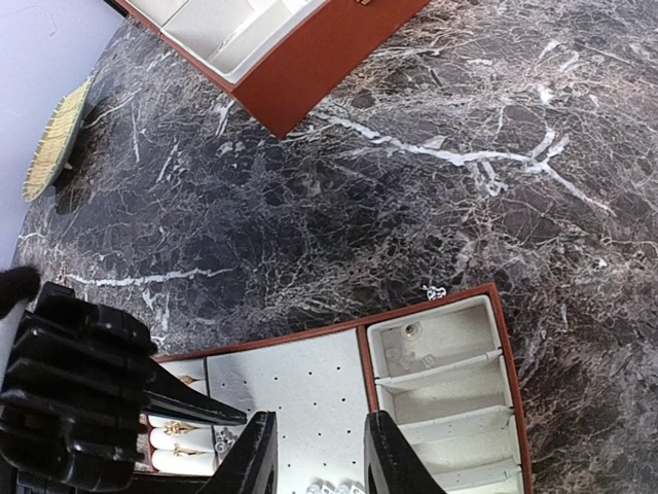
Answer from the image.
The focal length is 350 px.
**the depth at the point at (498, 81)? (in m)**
0.176 metres

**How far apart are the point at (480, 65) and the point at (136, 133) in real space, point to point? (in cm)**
33.8 centimetres

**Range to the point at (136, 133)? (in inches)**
13.3 inches

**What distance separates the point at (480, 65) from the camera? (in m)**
0.184 metres

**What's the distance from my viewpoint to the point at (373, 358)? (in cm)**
14.4 centimetres

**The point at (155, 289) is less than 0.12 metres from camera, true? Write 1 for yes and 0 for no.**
0

